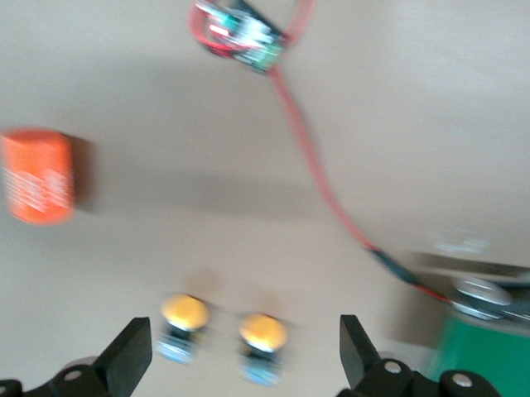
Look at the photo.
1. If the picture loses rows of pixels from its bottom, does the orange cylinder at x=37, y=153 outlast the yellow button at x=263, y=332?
yes
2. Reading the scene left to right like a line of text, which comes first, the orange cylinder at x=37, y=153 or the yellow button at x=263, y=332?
the orange cylinder
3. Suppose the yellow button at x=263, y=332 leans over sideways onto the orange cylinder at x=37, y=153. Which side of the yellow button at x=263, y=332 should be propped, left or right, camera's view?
left
